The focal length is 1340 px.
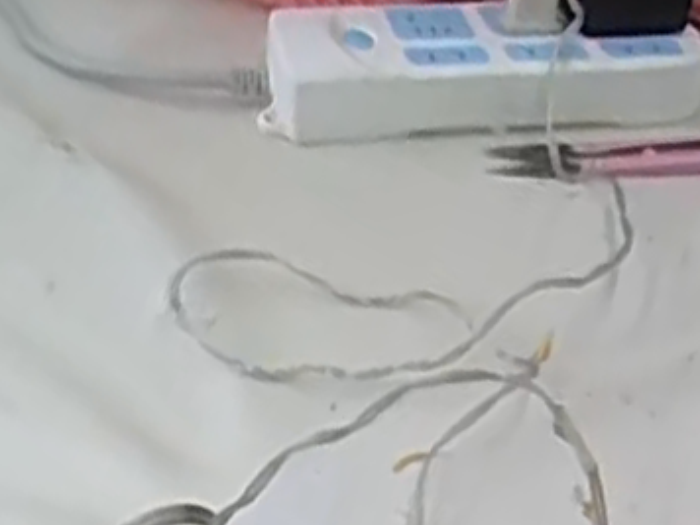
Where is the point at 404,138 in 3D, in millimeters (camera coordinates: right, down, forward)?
(22, -50, 540)

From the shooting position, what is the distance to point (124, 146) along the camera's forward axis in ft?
1.735

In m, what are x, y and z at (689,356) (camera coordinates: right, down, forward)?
(0.108, 0.030, 0.422)

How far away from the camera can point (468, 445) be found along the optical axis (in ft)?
1.245

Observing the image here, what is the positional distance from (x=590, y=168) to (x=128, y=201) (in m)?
0.180

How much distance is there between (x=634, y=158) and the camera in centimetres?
52.8

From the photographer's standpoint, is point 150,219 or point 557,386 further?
point 150,219

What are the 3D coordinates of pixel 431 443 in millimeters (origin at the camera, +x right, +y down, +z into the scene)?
(23, 52, 383)

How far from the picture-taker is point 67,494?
36.5 cm

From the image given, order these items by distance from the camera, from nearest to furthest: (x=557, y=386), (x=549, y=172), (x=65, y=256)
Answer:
1. (x=557, y=386)
2. (x=65, y=256)
3. (x=549, y=172)

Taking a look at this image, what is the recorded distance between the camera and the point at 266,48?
0.564 m

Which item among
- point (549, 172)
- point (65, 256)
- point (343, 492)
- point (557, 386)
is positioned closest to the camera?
point (343, 492)

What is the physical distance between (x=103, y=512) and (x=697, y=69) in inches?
12.69

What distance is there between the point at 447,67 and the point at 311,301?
14.9 cm

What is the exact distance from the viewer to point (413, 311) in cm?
43.8

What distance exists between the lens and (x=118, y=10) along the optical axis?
0.631 meters

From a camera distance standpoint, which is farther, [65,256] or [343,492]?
[65,256]

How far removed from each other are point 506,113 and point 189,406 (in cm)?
21.0

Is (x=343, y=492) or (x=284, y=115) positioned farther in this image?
(x=284, y=115)

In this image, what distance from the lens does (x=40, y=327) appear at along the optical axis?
428 millimetres

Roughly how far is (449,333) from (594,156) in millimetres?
145

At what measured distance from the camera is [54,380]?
409 mm

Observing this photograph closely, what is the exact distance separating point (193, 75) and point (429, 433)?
0.239 m
